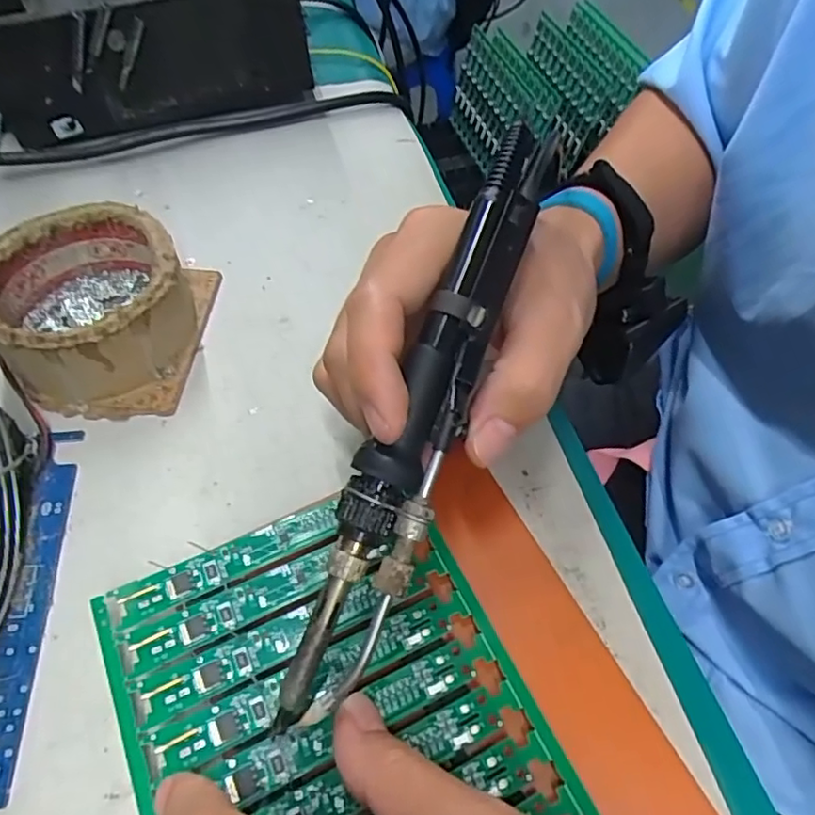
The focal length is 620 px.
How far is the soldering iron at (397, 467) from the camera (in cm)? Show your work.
Opposite edges: (525, 125), (306, 723)
True span parallel to the image plane ≈ 21.4 cm
Span in the image = √((525 − 306)² + (723 − 125)²) = 637 px
Depth = focal length × true span / span in the image = 620 × 21.4 / 637 = 20.8 cm
